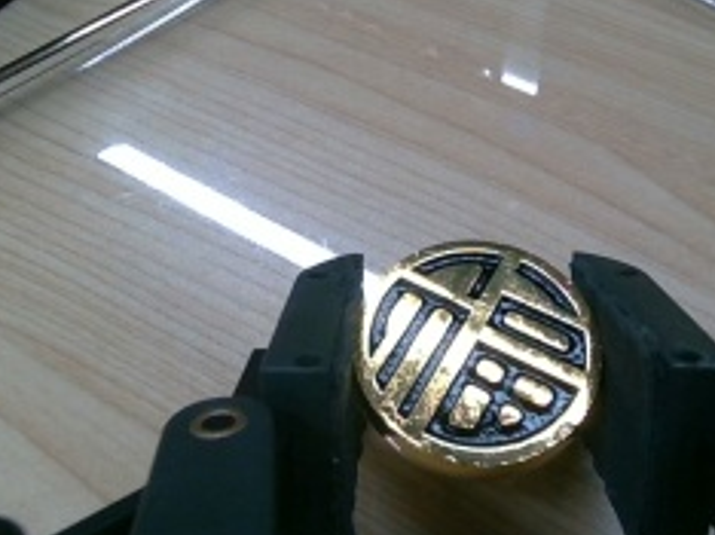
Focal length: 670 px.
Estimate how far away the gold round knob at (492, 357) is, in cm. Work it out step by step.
Actual size ~ 2.9 cm
Edges: (362, 357), (597, 357)
Size in the image = 597 - 362 = 235 px
Depth = focal length * actual size / size in the image = 670 * 2.9 / 235 = 8.3 cm
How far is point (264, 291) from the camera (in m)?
0.126
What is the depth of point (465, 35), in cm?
16.5
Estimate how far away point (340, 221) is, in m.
0.135
